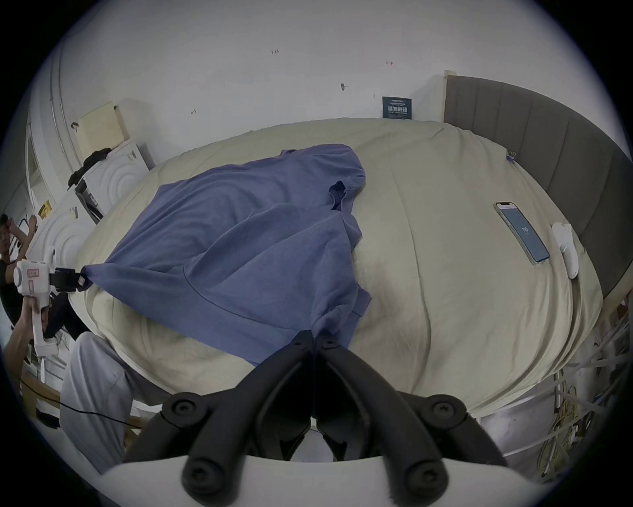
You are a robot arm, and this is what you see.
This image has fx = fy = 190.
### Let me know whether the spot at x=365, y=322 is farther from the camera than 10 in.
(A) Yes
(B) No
(B)

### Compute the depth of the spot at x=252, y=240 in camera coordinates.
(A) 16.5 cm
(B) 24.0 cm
(B)

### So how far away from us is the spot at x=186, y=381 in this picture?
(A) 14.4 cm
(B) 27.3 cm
(A)

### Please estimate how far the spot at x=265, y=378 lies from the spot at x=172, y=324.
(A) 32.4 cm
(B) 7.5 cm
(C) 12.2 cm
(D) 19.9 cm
(D)

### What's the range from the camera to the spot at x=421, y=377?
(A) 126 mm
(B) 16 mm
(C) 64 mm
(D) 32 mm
(A)

